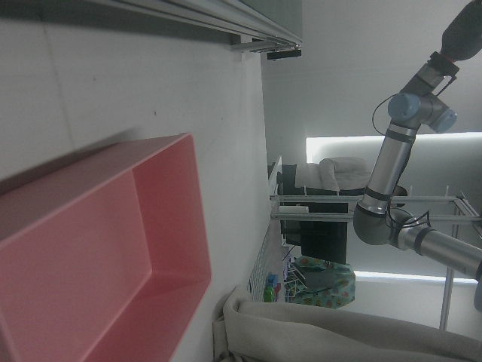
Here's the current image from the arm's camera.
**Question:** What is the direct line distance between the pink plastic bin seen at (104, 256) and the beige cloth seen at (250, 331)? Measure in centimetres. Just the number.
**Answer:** 48.6

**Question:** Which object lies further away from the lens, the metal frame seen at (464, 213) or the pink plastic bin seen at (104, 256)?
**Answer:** metal frame

